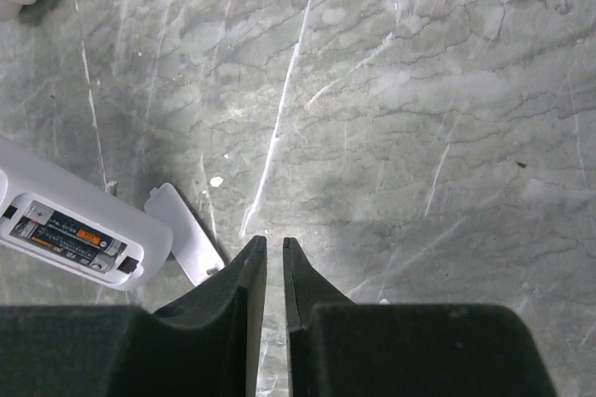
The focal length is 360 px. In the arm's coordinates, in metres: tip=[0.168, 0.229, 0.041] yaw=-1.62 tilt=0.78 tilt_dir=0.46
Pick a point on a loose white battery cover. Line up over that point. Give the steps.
Loose white battery cover: at (186, 238)
Going straight down, the gripper lands at: (304, 223)
Error right in the picture ~ -0.073 m
Error up in the picture ~ -0.017 m
Picture right, in the arm's axes = (cos(yaw), sin(yaw)) = (cos(-1.62), sin(-1.62)) = (-0.049, -0.999)
Picture up, in the arm's axes = (-sin(yaw), cos(yaw)) = (0.999, -0.049)
Move = error right * picture right + error up * picture up = -0.073 * (-0.049, -0.999) + (-0.017) * (0.999, -0.049) = (-0.013, 0.074) m
Goal = tip + move = (0.168, 0.229) + (-0.013, 0.074) = (0.155, 0.303) m
Distance to move = sqrt((-0.013)**2 + 0.074**2) = 0.075 m
Lined up already (within 0.02 m)? 0.075 >= 0.02, so no
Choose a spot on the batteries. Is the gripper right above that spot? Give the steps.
Batteries: at (70, 238)
Going straight down, the gripper lands at: (304, 223)
Error right in the picture ~ -0.093 m
Error up in the picture ~ -0.003 m
Picture right, in the arm's axes = (cos(yaw), sin(yaw)) = (cos(-1.62), sin(-1.62)) = (-0.049, -0.999)
Picture up, in the arm's axes = (-sin(yaw), cos(yaw)) = (0.999, -0.049)
Move = error right * picture right + error up * picture up = -0.093 * (-0.049, -0.999) + (-0.003) * (0.999, -0.049) = (0.002, 0.093) m
Goal = tip + move = (0.168, 0.229) + (0.002, 0.093) = (0.170, 0.322) m
Distance to move = sqrt(0.002**2 + 0.093**2) = 0.093 m
Lined up (within 0.02 m)? 0.093 >= 0.02, so no
